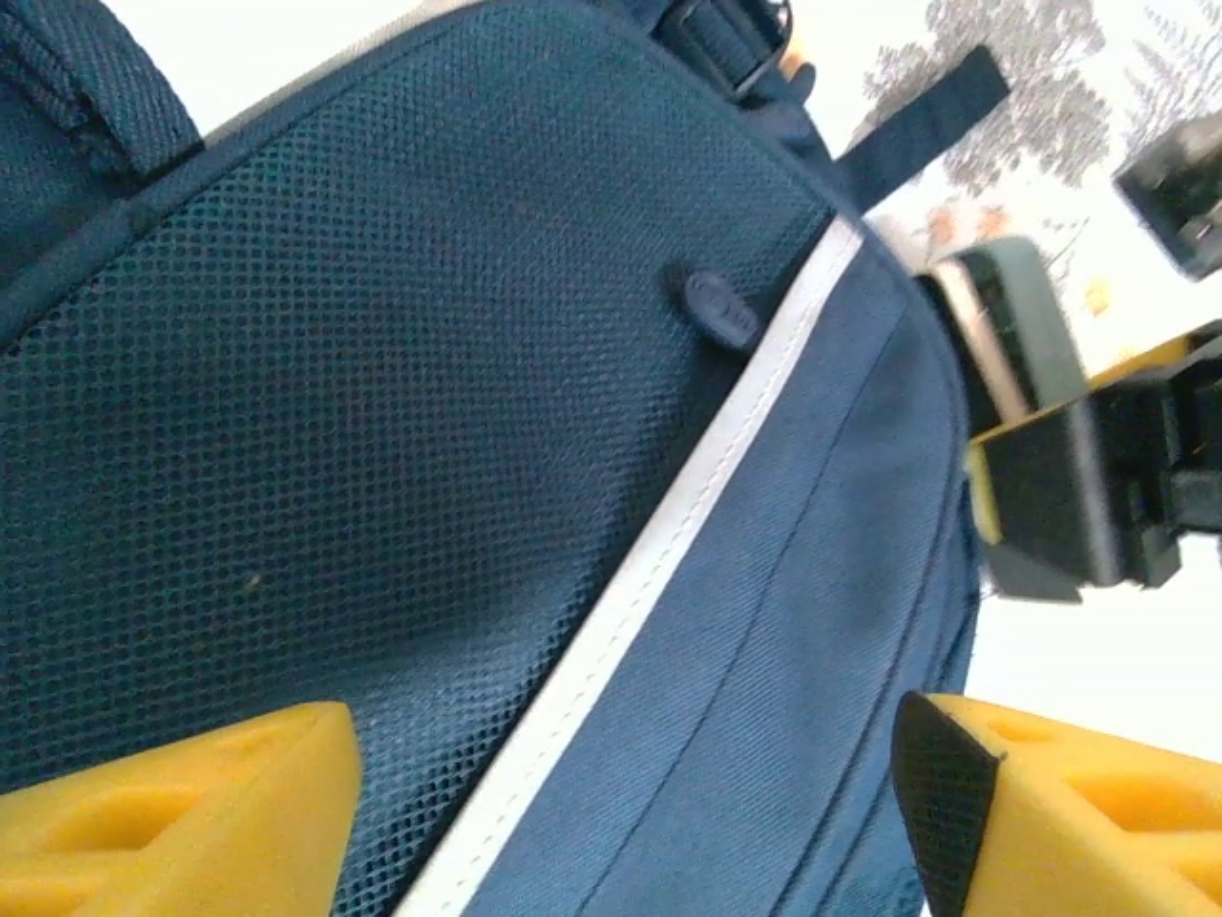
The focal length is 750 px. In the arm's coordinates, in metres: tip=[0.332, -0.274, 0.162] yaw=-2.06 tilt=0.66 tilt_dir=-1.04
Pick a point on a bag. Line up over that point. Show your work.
Bag: at (499, 402)
Spot straight below the gripper: (549, 679)
Offset right in the picture ~ -0.008 m
Offset up in the picture ~ 0.049 m
Picture right, in the arm's axes = (cos(yaw), sin(yaw)) = (cos(-2.06), sin(-2.06)) = (-0.470, -0.883)
Picture up, in the arm's axes = (-sin(yaw), cos(yaw)) = (0.883, -0.470)
Move = offset right * picture right + offset up * picture up = -0.008 * (-0.470, -0.883) + 0.049 * (0.883, -0.470) = (0.047, -0.016) m
Target = tip + move = (0.332, -0.274) + (0.047, -0.016) = (0.379, -0.290) m
Length of the move = sqrt(0.047**2 + (-0.016)**2) = 0.050 m
Already lined up (within 0.02 m)? 0.050 >= 0.02, so no
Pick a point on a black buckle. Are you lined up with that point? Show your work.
Black buckle: at (732, 39)
Spot straight below the gripper: (549, 679)
Offset right in the picture ~ 0.075 m
Offset up in the picture ~ 0.174 m
Picture right, in the arm's axes = (cos(yaw), sin(yaw)) = (cos(-2.06), sin(-2.06)) = (-0.470, -0.883)
Picture up, in the arm's axes = (-sin(yaw), cos(yaw)) = (0.883, -0.470)
Move = offset right * picture right + offset up * picture up = 0.075 * (-0.470, -0.883) + 0.174 * (0.883, -0.470) = (0.118, -0.148) m
Target = tip + move = (0.332, -0.274) + (0.118, -0.148) = (0.450, -0.422) m
Length of the move = sqrt(0.118**2 + (-0.148)**2) = 0.189 m
Lined up (within 0.02 m)? 0.189 >= 0.02, so no
